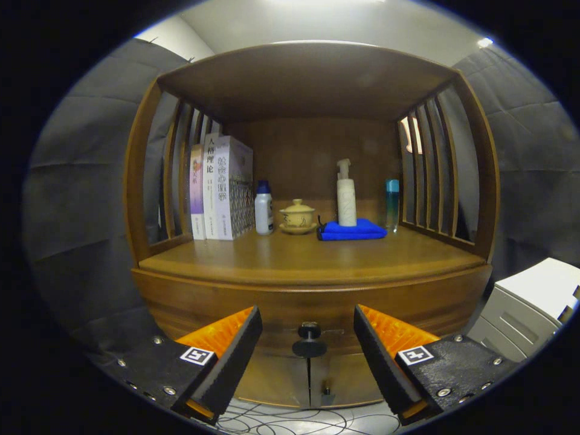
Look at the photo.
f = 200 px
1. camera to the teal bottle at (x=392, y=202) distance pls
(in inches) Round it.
17 in
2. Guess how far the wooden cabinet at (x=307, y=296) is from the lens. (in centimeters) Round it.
19 cm
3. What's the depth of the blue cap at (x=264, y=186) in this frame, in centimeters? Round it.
44 cm
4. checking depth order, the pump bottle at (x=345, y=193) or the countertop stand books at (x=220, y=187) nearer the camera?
the countertop stand books
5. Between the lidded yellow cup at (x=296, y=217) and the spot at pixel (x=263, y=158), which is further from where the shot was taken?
the spot at pixel (x=263, y=158)
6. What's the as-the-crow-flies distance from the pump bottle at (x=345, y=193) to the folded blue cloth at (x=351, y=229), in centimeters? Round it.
12 cm
